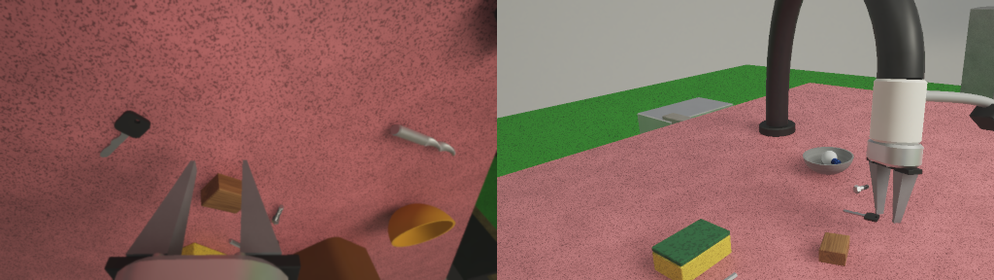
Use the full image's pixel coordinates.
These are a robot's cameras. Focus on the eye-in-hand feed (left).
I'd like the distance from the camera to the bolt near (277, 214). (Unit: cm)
Its depth is about 30.1 cm.

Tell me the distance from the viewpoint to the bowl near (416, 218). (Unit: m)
Its depth is about 0.324 m.

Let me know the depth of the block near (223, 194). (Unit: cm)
Estimated at 22.7 cm.

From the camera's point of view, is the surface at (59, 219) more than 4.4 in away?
Yes.

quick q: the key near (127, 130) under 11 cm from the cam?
No.

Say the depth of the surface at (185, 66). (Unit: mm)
It's roughly 153 mm from the lens.

